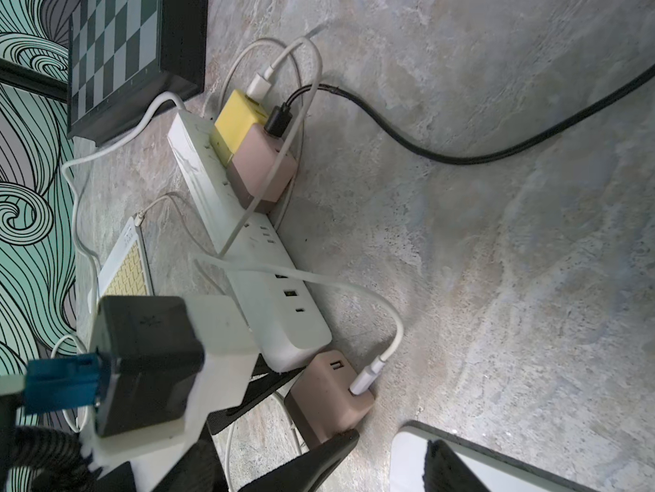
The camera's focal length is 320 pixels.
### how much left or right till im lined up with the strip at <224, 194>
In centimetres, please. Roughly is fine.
7 centimetres to the left

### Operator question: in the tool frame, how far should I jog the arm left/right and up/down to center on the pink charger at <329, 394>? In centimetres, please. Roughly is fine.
1 centimetre to the right and 5 centimetres down

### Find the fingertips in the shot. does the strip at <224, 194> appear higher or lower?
higher

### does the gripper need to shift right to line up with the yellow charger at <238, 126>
no

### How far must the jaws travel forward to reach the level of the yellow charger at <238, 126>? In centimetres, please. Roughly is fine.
20 centimetres

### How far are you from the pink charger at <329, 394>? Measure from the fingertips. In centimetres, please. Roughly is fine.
9 centimetres

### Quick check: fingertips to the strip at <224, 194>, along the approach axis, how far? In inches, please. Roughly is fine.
7 inches

